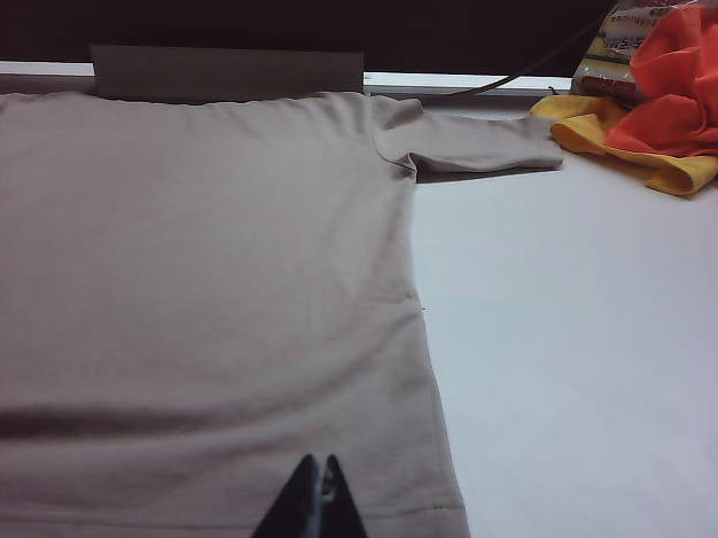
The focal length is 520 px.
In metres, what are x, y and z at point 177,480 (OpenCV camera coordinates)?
(-0.085, 0.098, 0.246)

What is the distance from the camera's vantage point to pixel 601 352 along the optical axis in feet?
1.05

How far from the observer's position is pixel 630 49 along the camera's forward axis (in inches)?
24.41

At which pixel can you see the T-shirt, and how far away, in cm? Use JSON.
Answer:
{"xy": [198, 280], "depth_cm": 36.9}

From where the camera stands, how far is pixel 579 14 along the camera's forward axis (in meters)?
0.70

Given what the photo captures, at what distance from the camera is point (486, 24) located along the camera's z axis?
0.71 metres

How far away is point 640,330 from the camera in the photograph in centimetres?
33.9

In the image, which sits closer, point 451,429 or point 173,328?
point 451,429

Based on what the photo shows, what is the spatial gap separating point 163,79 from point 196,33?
0.257 feet

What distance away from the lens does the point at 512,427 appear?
27.3 cm

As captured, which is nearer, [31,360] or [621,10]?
[31,360]

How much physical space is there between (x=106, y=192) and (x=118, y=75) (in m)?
0.35

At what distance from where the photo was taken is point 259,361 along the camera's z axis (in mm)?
309

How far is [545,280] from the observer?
38.2 centimetres

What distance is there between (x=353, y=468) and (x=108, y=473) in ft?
0.38

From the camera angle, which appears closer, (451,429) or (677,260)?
(451,429)

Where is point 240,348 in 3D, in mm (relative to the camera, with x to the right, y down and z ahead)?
(-72, 48, 318)

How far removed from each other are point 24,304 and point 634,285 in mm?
420
